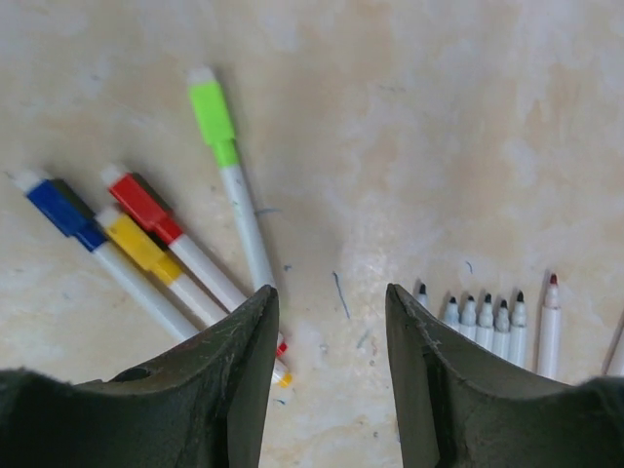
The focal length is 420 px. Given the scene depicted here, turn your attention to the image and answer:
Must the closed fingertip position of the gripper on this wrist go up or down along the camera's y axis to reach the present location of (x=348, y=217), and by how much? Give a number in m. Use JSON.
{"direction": "up", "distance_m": 0.029}

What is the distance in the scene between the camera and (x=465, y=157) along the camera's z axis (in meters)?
0.20

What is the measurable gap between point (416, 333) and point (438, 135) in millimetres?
127

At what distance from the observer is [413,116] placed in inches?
7.66

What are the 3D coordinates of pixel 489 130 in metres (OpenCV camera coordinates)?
(0.086, -0.050, 0.197)

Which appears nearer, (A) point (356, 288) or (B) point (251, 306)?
(B) point (251, 306)

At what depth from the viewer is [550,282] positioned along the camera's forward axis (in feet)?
0.68

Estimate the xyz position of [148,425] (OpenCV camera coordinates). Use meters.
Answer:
(-0.019, 0.023, 0.051)

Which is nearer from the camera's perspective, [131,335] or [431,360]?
[431,360]

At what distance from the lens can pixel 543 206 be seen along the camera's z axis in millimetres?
204

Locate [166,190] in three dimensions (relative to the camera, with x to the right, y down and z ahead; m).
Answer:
(-0.064, -0.019, 0.193)

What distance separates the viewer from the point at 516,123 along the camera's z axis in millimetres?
198

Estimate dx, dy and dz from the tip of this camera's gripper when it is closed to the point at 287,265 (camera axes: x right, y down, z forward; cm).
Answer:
(-1.9, -0.6, 5.3)

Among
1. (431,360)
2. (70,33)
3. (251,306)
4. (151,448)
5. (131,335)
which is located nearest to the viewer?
(151,448)

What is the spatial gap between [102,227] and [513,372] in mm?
173

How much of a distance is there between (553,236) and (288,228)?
135 millimetres

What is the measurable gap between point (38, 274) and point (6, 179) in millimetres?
43

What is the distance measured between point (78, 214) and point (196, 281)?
0.06 metres

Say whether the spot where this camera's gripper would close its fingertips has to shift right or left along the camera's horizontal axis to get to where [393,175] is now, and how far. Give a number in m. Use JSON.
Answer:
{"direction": "right", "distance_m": 0.031}

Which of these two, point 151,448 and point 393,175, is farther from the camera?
point 393,175

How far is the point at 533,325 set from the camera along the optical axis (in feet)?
0.70

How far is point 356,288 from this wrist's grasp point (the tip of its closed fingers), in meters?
0.06

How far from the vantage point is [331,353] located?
20.9 centimetres

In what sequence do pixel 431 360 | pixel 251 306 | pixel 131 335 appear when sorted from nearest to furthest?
pixel 431 360, pixel 251 306, pixel 131 335

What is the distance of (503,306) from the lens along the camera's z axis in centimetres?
20.7

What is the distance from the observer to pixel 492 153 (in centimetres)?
19.9

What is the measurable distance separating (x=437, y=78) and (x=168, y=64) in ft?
0.39
